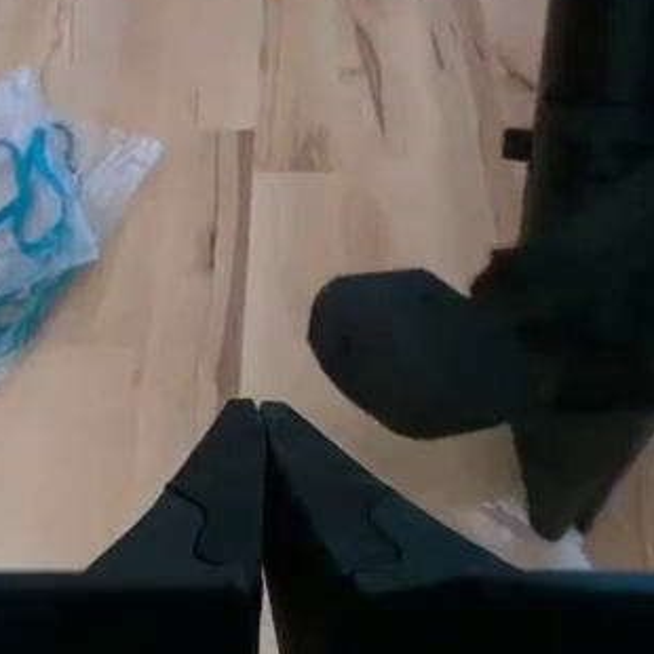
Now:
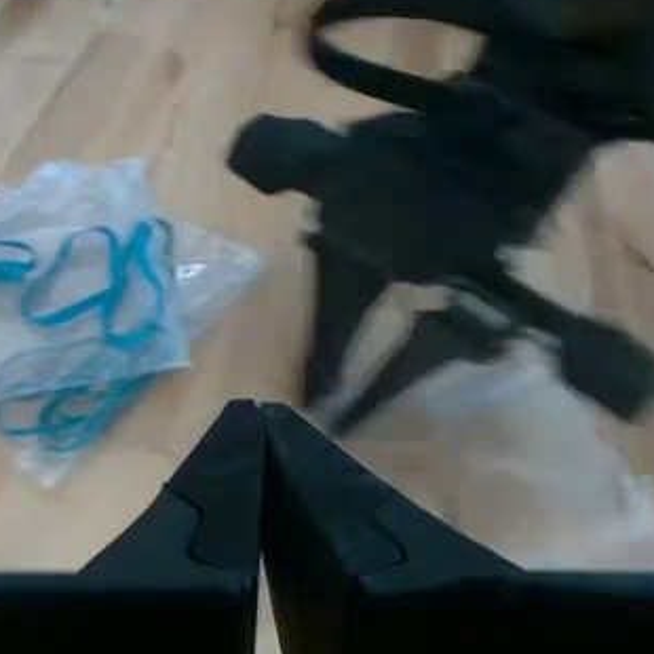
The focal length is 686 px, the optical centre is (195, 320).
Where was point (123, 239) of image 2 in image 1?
[23, 149]
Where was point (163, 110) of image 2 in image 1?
[47, 11]
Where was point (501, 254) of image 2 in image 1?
moved
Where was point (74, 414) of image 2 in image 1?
[3, 323]
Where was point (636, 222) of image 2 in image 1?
[518, 42]
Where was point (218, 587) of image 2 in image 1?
on the gripper
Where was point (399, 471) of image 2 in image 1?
[305, 319]
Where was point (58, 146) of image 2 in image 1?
out of view
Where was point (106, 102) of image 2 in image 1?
out of view
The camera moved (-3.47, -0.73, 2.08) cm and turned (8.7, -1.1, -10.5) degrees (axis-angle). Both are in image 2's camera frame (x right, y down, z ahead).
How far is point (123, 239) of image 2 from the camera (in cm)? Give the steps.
Match in image 1: (23, 149)
Lens distortion: small
With the camera's turn undone = (23, 149) rotated by (-8.7, 1.1, 10.5) degrees = (65, 230)
Disparity in x = 65 - 123 = -58 px
Pixels from centre = 65 - 195 = -130 px
Depth = (focal length · move right - pixels from centre · move ahead) / disparity = (686 · (-3.47) - (-130) · 2.08) / (-58) = (-2380.42 - (-270.4)) / (-58) = -2110.02 / (-58) = 36.4 cm
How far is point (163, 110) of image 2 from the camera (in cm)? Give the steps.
Match in image 1: (47, 11)
Lens distortion: small
With the camera's turn undone = (47, 11) rotated by (-8.7, 1.1, 10.5) degrees = (115, 111)
Disparity in x = 115 - 163 = -48 px
Pixels from centre = 115 - 195 = -80 px
Depth = (focal length · move right - pixels from centre · move ahead) / disparity = (686 · (-3.47) - (-80) · 2.08) / (-48) = (-2380.42 - (-166.4)) / (-48) = -2214.02 / (-48) = 46.1 cm
